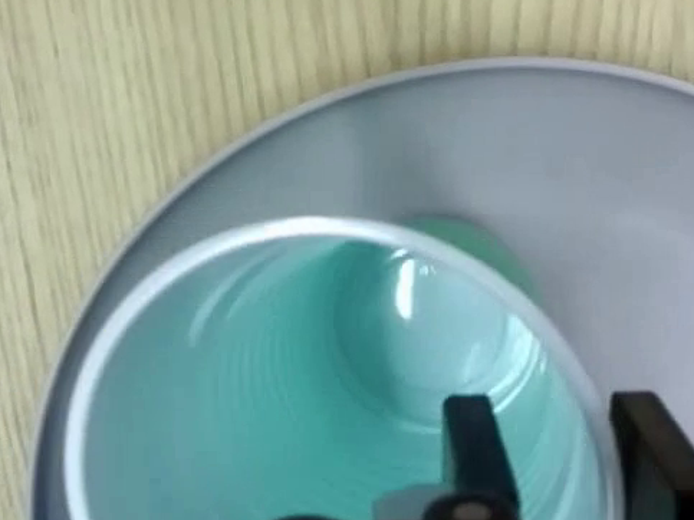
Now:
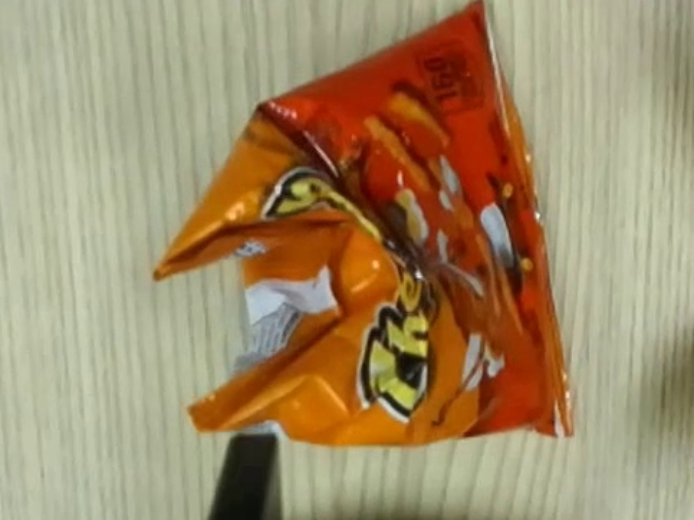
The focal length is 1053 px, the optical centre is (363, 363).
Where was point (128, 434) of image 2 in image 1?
out of view
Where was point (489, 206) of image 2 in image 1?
out of view
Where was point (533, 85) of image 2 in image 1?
out of view
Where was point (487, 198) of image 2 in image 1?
out of view
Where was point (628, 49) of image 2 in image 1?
out of view
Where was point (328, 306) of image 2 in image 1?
out of view
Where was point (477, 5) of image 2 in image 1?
out of view
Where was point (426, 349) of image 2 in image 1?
out of view
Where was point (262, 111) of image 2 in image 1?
out of view
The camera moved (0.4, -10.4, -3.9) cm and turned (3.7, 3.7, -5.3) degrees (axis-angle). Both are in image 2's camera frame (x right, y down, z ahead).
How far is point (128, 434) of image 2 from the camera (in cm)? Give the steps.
Match in image 1: out of view, so can't triangulate
Depth: about 30.9 cm
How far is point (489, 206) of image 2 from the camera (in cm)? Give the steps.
Match in image 1: out of view, so can't triangulate
Depth: about 27.2 cm
